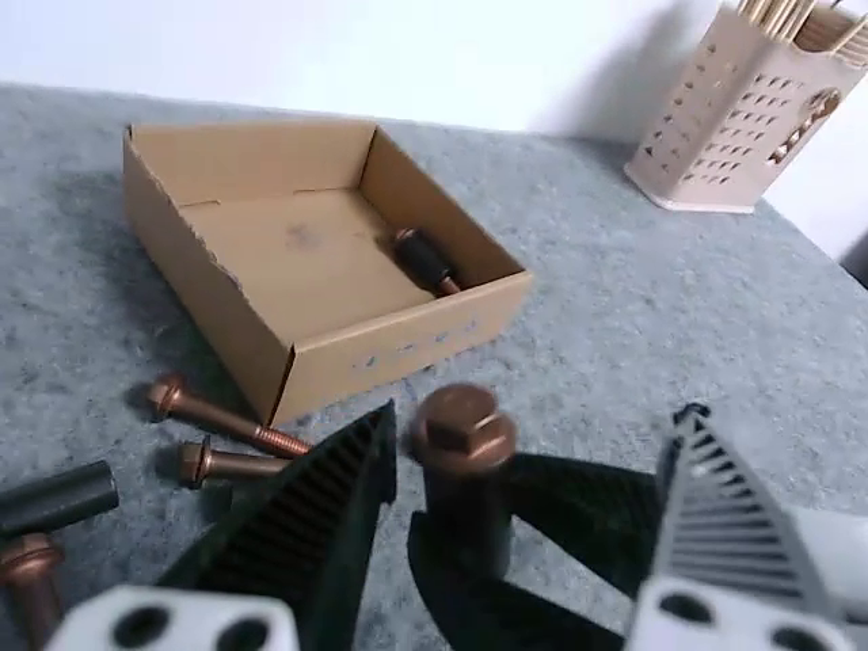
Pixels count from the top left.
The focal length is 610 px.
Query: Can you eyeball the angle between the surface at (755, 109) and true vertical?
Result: 2 degrees.
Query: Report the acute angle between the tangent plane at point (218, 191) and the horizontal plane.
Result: 87 degrees.
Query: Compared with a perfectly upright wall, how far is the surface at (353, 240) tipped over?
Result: 89 degrees.
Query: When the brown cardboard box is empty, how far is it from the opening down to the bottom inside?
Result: 51 mm.
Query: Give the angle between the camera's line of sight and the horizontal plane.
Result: 41 degrees.
